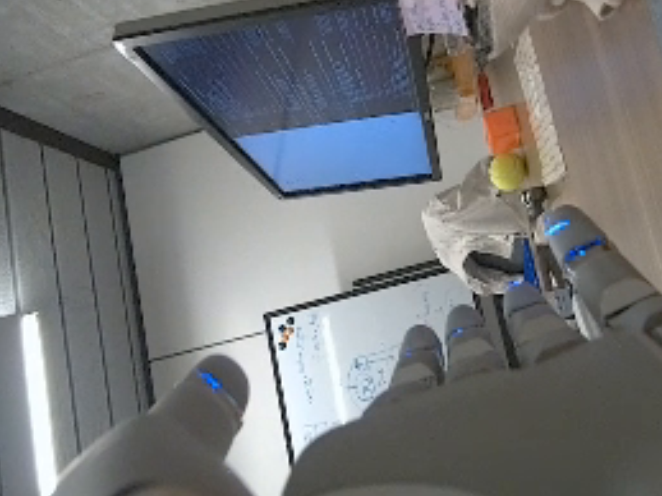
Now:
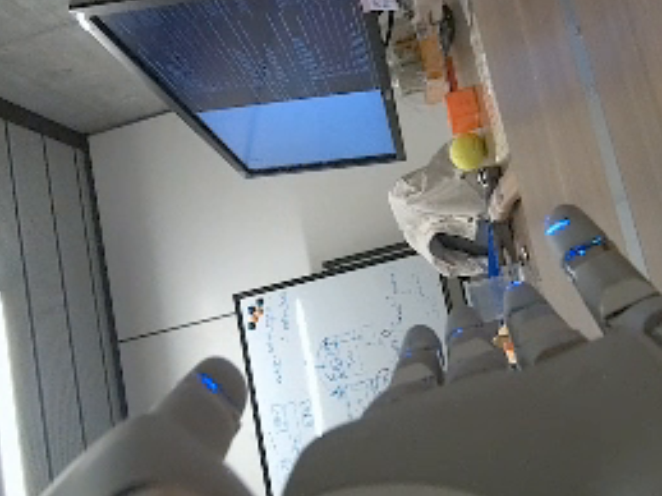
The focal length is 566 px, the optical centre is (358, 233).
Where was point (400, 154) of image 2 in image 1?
[435, 174]
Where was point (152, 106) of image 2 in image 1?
[182, 126]
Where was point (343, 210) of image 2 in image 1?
[376, 230]
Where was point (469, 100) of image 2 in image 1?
[509, 120]
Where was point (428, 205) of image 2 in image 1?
[463, 224]
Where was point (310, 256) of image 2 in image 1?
[340, 275]
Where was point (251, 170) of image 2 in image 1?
[286, 192]
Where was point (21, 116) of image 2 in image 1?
[56, 139]
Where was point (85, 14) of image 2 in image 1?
[129, 44]
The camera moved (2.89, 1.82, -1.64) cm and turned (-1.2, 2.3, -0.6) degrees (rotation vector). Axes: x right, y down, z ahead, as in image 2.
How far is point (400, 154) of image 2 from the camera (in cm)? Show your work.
Match in image 1: (435, 174)
Lens distortion: small, but non-square pixels can throw off triangulation
Estimated depth ~ 115.7 cm
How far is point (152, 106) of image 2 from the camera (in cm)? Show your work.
Match in image 1: (182, 126)
Lens distortion: small, but non-square pixels can throw off triangulation
Estimated depth ~ 243.4 cm
